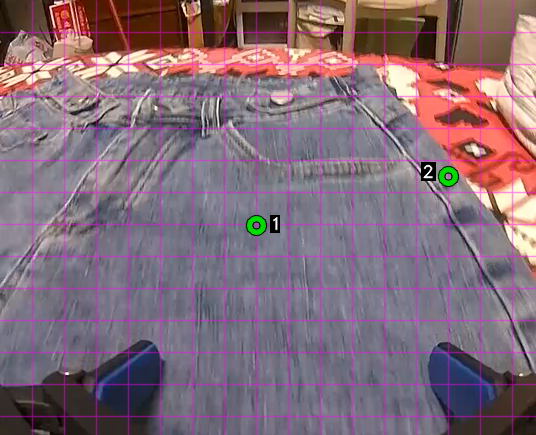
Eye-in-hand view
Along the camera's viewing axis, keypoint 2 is 216 millimetres out.
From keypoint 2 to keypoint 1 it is 109 millimetres.
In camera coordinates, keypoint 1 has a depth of 201 millimetres.
